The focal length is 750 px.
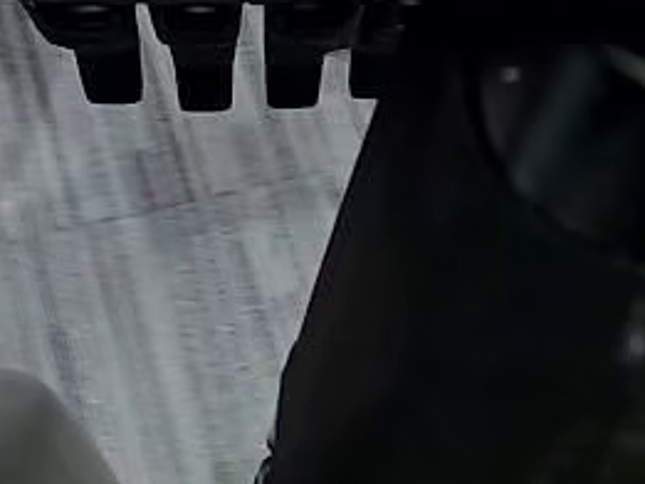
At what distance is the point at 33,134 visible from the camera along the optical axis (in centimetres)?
66.1

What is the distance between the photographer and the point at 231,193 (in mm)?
709

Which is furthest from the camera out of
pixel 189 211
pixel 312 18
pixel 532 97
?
pixel 189 211

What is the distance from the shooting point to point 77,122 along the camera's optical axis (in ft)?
2.222

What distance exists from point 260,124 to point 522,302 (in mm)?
701

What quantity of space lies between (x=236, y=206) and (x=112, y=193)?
4.59 inches

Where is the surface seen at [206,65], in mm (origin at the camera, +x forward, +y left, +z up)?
(140, 22, 34)

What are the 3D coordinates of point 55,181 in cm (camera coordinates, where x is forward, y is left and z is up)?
(65.7, 24.2, 5.4)

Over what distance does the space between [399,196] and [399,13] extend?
5.7 centimetres

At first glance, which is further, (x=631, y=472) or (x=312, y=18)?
(x=312, y=18)

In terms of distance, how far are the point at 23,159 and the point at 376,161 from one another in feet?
2.145

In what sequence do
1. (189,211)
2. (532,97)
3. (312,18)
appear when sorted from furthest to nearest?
(189,211)
(312,18)
(532,97)

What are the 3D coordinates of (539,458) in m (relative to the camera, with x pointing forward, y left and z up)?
(0.061, -0.017, -0.017)

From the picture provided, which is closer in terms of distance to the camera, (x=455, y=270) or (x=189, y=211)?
(x=455, y=270)

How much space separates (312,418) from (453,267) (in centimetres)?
2.4

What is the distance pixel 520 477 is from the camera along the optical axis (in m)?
0.062

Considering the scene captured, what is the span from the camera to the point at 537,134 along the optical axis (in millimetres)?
51

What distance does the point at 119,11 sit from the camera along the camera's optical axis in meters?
0.114

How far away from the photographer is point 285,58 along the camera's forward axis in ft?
0.463

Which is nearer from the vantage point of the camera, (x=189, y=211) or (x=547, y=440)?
(x=547, y=440)

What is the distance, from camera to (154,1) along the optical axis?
0.088 metres

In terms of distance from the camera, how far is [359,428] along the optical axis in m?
0.067
